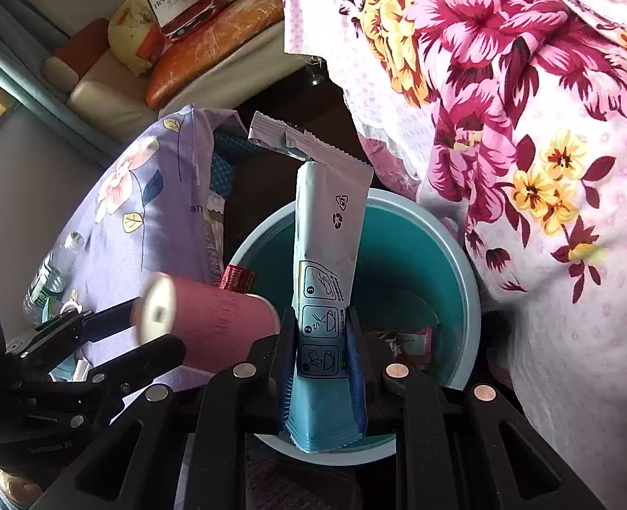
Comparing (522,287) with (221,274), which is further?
(221,274)

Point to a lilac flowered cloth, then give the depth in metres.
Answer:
(161, 205), 0.304 metres

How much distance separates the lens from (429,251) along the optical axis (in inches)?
9.61

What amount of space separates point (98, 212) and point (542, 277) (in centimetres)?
54.5

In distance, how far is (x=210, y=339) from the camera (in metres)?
0.150

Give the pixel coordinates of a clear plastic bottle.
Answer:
(47, 282)

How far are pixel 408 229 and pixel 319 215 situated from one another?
0.153m

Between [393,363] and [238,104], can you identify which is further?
[238,104]

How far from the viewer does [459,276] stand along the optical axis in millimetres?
189

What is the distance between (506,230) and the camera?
141mm

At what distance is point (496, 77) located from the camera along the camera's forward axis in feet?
0.353

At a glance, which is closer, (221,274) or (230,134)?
(221,274)

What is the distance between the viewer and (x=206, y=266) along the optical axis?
310mm

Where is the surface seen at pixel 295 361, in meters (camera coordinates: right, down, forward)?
(-0.007, 0.041, 0.104)

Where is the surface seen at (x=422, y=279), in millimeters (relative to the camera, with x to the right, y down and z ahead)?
(136, 31, 342)

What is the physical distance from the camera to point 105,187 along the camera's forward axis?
39.6cm

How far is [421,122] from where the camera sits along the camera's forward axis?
22.1 cm

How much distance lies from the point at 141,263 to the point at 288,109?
101.2 cm

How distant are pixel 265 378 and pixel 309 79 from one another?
1228 mm
